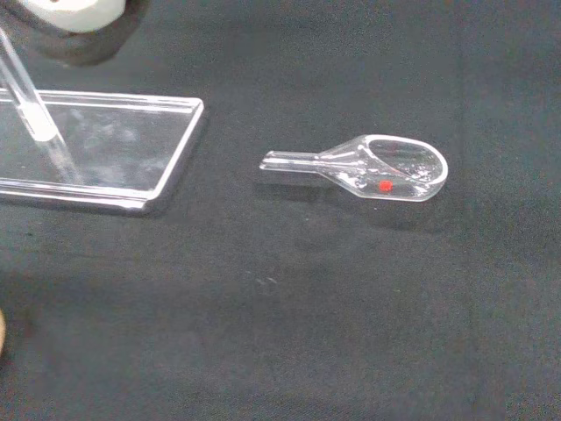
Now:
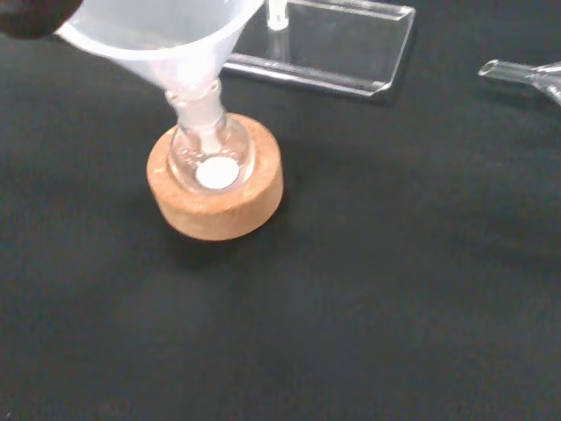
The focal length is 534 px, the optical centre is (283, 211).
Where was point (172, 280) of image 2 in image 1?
out of view
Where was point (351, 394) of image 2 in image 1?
out of view
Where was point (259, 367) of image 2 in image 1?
out of view
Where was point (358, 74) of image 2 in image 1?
[125, 183]
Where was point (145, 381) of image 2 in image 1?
out of view
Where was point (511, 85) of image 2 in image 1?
[300, 175]
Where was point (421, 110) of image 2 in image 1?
[192, 218]
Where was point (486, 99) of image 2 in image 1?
[269, 196]
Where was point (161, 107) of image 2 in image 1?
out of view
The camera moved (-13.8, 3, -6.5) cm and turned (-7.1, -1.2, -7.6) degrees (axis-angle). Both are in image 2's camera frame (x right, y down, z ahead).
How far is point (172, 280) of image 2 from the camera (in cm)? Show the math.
Same point in image 1: out of view, so can't triangulate
Depth ≈ 30.3 cm
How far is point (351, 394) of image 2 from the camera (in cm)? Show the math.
Same point in image 1: out of view, so can't triangulate
Depth ≈ 26.4 cm
